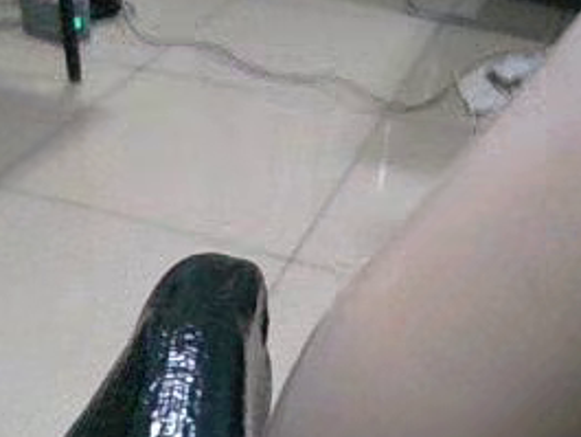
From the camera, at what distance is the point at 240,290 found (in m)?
0.08

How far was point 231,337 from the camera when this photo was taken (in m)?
0.07

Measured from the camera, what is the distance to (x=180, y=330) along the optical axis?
2.86 inches

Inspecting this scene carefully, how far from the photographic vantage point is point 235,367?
7.0 cm

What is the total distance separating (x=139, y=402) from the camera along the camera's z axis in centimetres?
6.4
